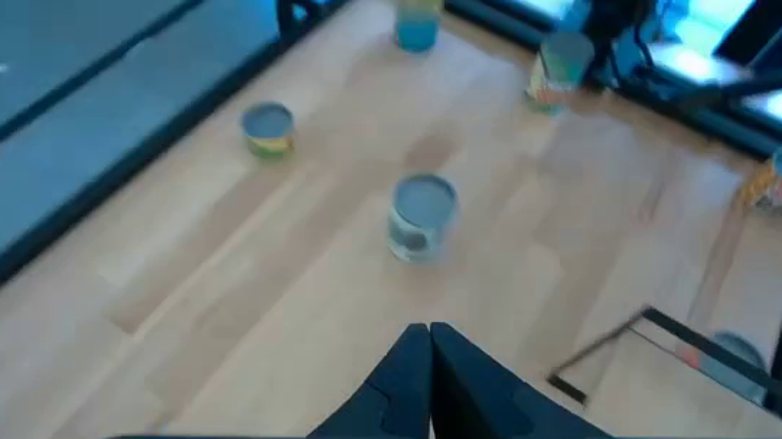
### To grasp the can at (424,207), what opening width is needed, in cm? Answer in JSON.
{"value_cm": 6.6}

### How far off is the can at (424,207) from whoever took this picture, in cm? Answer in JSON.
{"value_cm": 47.3}

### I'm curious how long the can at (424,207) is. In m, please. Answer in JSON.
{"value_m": 0.095}

